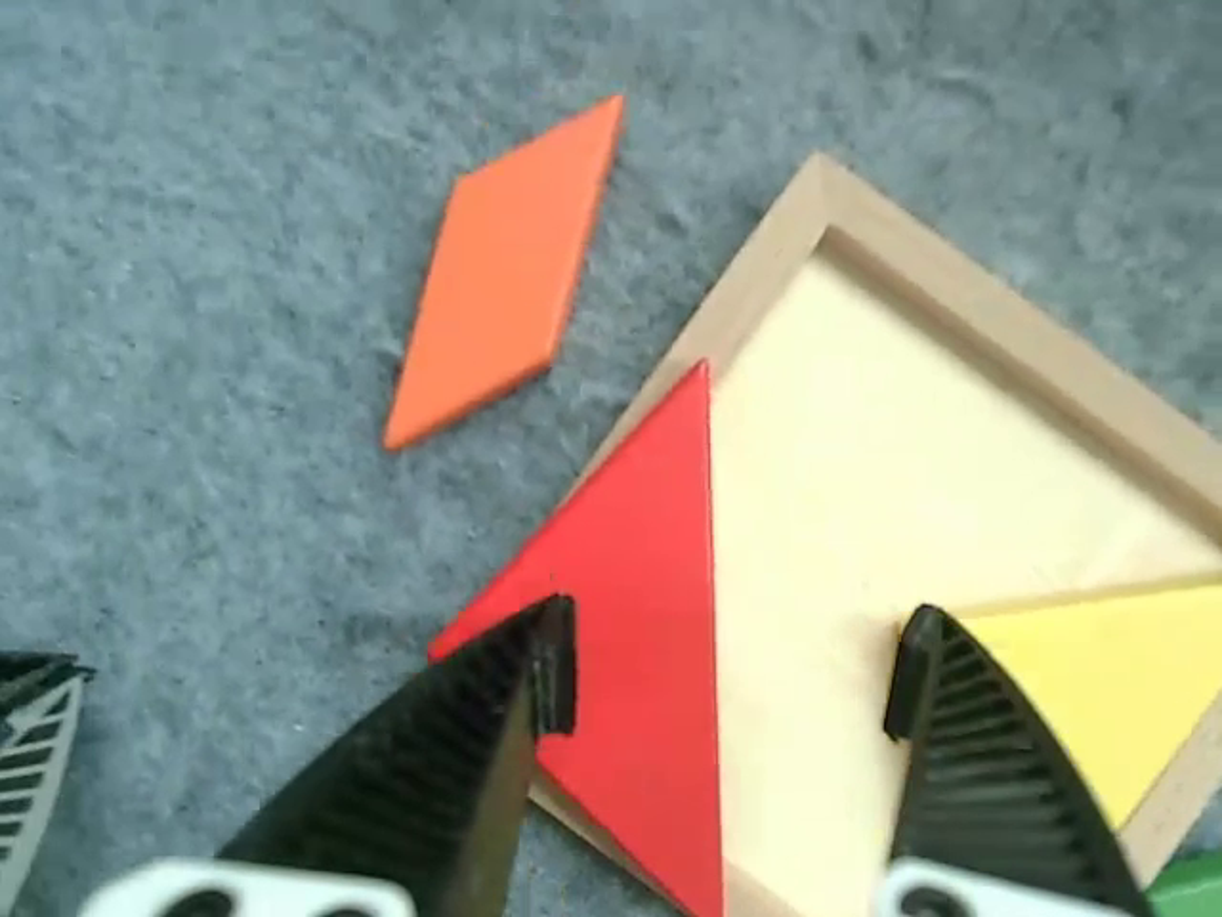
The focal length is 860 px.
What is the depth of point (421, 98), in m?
0.16
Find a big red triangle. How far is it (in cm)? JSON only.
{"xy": [640, 593], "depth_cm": 14.0}
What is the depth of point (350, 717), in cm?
16.0
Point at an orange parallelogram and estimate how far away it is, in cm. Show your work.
Position in the image: (506, 268)
Edges: (432, 252), (573, 292)
Size in pixels = sqrt((573 - 432)^2 + (292 - 252)^2) = 147 px
Real size ≈ 2.6 cm
Distance = focal length * real size / size in pixels = 860 * 2.6 / 147 = 15.2 cm
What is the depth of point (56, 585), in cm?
16.2
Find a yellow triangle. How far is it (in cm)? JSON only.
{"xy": [1098, 688], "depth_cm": 14.9}
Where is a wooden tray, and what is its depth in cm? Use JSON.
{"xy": [860, 214], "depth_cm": 15.2}
